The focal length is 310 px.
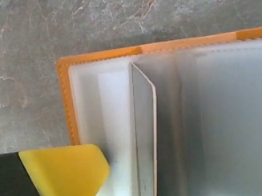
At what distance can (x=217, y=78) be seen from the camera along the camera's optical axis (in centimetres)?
10.4

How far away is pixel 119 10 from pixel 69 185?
76mm

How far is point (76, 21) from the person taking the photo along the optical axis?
0.162 meters

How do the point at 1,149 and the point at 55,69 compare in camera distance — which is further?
the point at 1,149

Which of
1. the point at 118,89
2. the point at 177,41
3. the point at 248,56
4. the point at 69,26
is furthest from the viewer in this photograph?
the point at 69,26

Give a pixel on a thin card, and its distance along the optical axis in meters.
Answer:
(144, 141), 0.128 meters

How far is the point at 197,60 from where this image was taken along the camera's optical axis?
4.30 inches

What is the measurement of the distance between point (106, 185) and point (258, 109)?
9.4cm

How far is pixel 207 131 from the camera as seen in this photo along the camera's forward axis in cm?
10.9

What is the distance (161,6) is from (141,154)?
2.39 inches

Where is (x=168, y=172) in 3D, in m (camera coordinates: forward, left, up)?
(0.121, -0.015, -0.029)

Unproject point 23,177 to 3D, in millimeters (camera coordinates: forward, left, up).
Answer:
(111, 37, -28)

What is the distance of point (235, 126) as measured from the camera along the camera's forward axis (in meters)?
0.100

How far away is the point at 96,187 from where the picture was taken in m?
0.131

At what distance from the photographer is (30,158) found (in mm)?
113

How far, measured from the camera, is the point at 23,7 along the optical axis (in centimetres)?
19.9

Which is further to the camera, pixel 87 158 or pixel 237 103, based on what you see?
pixel 87 158

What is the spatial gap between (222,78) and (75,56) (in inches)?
3.41
